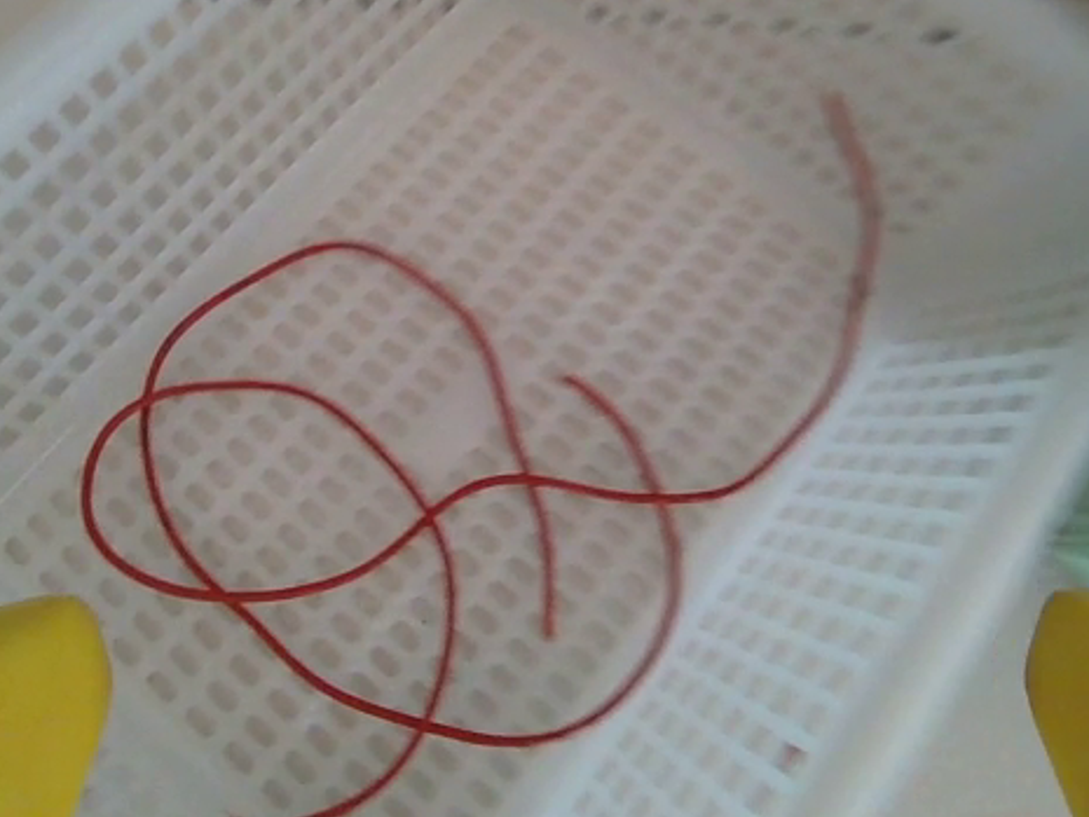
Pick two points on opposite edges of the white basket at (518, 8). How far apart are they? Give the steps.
True size: about 26.8 cm
Opposite edges: (2, 59), (952, 689)
Size in pixels = sqrt((952 - 2)^2 + (689 - 59)^2) = 1140 px
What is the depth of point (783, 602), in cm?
25.2
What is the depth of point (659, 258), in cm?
32.7
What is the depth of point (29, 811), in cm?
8.3
